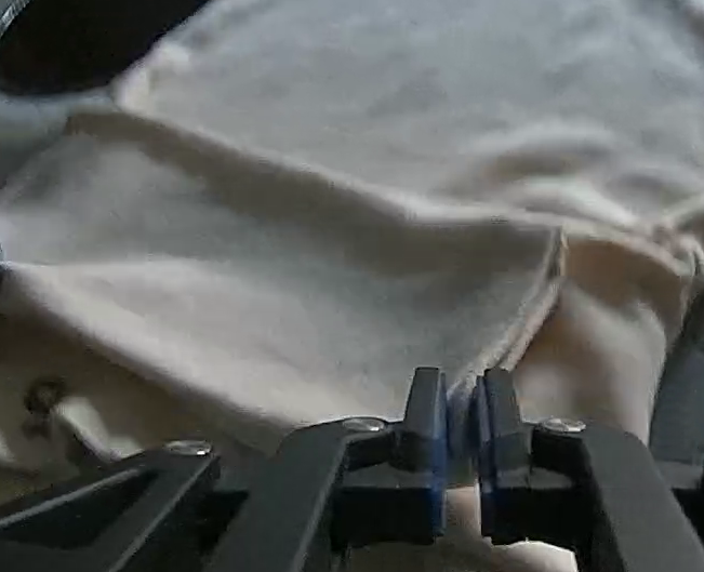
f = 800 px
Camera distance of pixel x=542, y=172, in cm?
25.4 centimeters
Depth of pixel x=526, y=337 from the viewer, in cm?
17.9 centimeters
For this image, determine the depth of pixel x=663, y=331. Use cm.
19.5 centimeters
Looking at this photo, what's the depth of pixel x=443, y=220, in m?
0.203 meters
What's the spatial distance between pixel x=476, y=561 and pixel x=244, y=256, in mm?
120 millimeters
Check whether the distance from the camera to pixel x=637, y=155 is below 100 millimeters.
no
